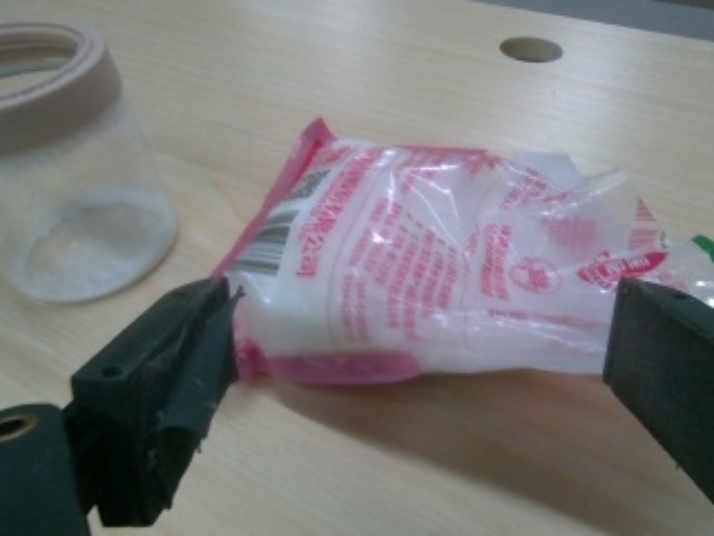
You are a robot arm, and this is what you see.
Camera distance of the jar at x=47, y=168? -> 173 millimeters
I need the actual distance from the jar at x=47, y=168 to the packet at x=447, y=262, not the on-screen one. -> 143 millimeters
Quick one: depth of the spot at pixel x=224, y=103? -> 340 millimeters
